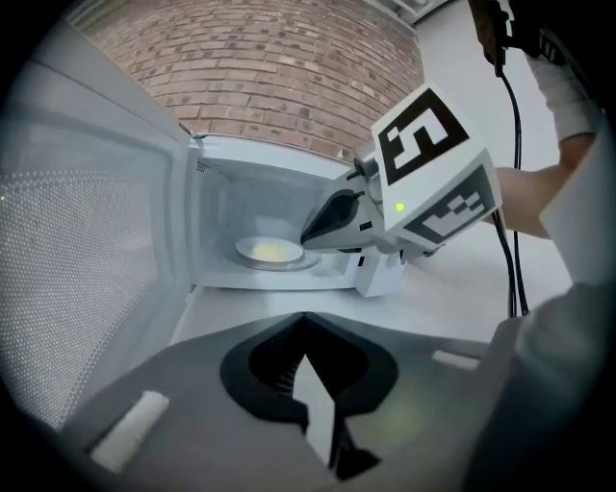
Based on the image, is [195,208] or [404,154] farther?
[195,208]

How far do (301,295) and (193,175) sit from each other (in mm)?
270

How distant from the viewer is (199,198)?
193 millimetres

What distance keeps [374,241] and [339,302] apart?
0.197 meters

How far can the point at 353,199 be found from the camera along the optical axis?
0.472ft

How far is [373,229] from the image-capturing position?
11.5 centimetres

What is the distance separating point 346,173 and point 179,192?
0.678ft

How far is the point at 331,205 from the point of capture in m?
0.168

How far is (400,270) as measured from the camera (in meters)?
0.279

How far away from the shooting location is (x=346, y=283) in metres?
0.295

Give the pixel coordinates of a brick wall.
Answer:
(270, 66)

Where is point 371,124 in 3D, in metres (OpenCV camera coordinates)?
(0.285, -0.521, 0.498)

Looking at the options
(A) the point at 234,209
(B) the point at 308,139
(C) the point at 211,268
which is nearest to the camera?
(C) the point at 211,268

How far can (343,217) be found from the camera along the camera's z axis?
0.599 ft

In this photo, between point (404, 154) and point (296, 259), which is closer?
point (404, 154)

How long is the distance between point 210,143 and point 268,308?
266 mm

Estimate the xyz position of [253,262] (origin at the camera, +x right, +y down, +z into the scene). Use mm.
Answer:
(-99, 37, 265)

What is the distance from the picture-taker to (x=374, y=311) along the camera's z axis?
0.846ft
